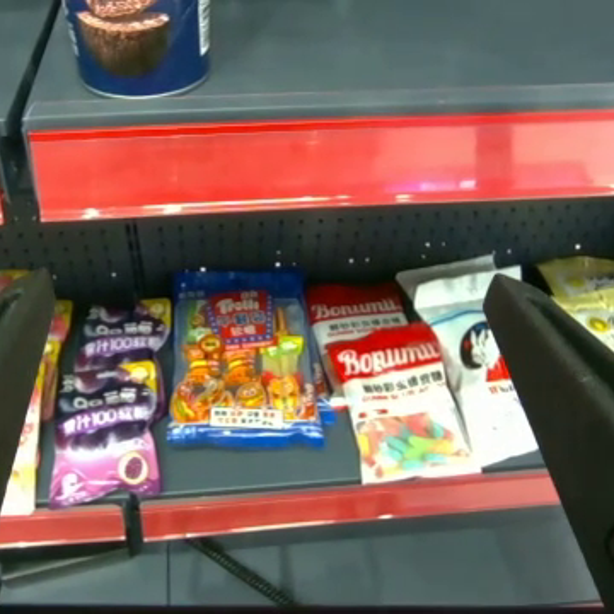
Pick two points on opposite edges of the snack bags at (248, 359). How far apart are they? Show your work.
Real size ≈ 15.5 cm
Edges: (173, 359), (312, 359)
Size in pixels = 312 - 173 = 139 px
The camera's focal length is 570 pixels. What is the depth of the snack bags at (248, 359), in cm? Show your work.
Depth = focal length · real size / size in pixels = 570 · 15.5 / 139 = 63.6 cm
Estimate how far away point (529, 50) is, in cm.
29.4
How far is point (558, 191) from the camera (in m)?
0.269
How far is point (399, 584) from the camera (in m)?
0.864
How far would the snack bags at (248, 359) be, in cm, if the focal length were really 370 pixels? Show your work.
Depth = focal length · real size / size in pixels = 370 · 15.5 / 139 = 41.3 cm
